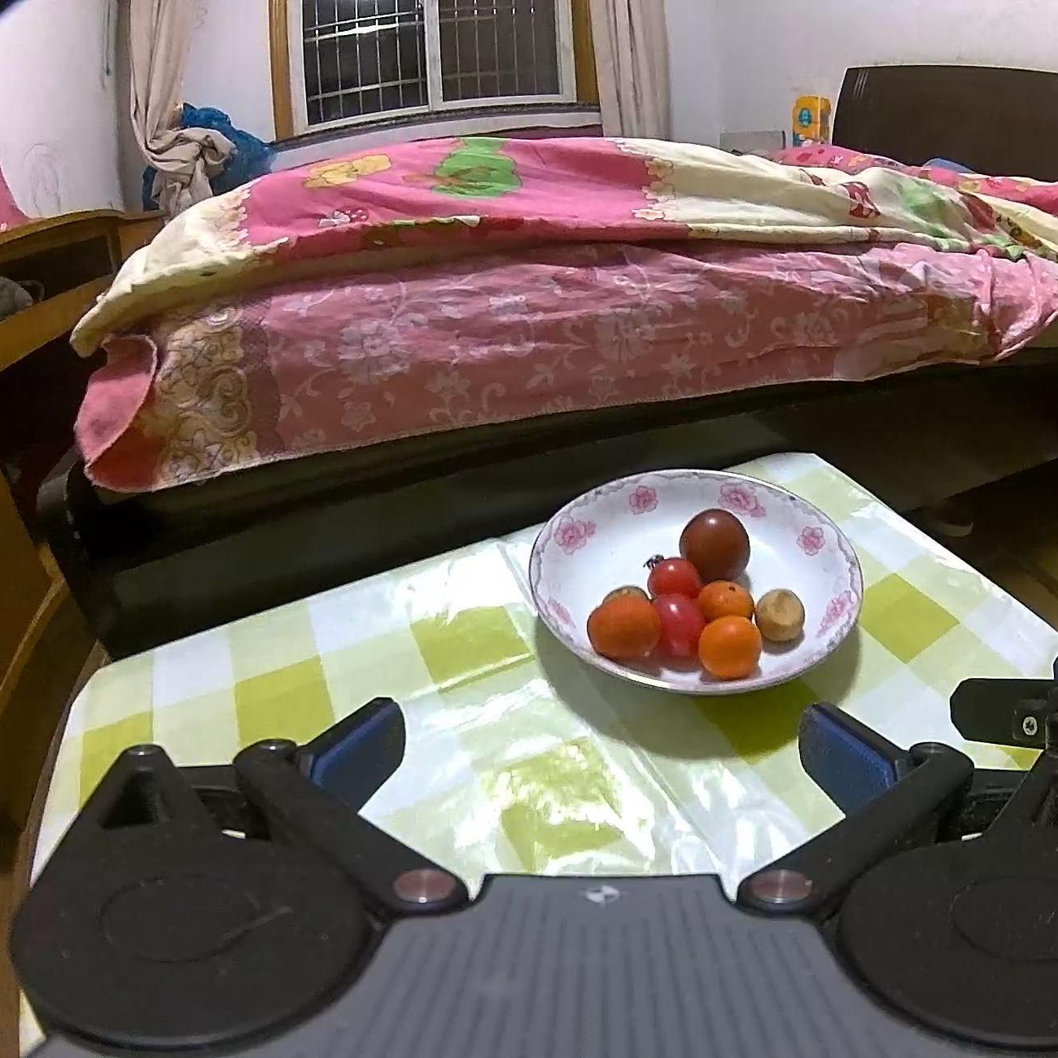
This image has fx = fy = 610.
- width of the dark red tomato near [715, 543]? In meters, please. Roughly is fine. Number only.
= 0.04
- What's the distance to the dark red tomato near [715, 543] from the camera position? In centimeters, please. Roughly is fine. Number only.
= 33
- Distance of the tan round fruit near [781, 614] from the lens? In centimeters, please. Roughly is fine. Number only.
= 30
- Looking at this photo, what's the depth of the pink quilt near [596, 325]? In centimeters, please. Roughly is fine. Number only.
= 38
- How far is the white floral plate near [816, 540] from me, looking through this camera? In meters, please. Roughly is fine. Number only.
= 0.35
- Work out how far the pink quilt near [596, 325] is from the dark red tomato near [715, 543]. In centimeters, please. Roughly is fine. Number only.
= 17
